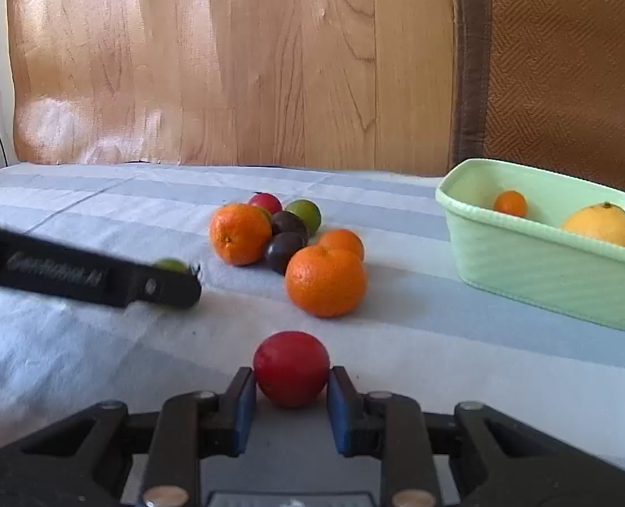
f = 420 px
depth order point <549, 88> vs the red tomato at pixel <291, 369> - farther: point <549, 88>
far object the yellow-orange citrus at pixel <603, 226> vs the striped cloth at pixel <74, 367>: the yellow-orange citrus
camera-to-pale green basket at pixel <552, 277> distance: 20.5 cm
